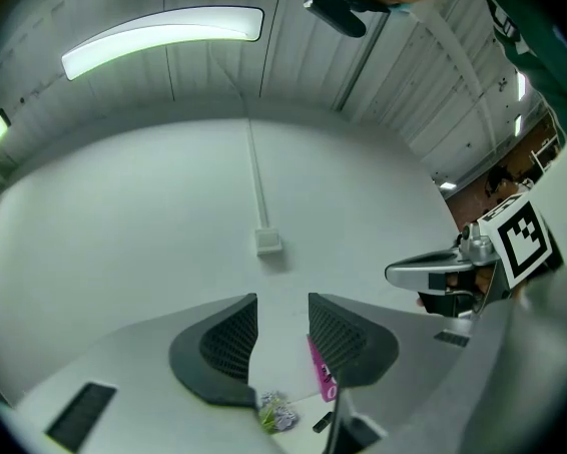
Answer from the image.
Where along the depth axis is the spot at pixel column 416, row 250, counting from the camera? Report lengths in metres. 0.735 metres, roughly.
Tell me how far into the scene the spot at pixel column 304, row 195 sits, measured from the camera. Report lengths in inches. It's about 26.5 inches away.
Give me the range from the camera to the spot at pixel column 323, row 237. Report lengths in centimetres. Depth: 61.3 centimetres.
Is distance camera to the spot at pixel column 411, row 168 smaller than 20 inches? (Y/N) N
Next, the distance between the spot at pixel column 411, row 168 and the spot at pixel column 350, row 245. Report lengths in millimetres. It comes to 1271 millimetres.
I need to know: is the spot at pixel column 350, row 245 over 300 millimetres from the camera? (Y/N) Y
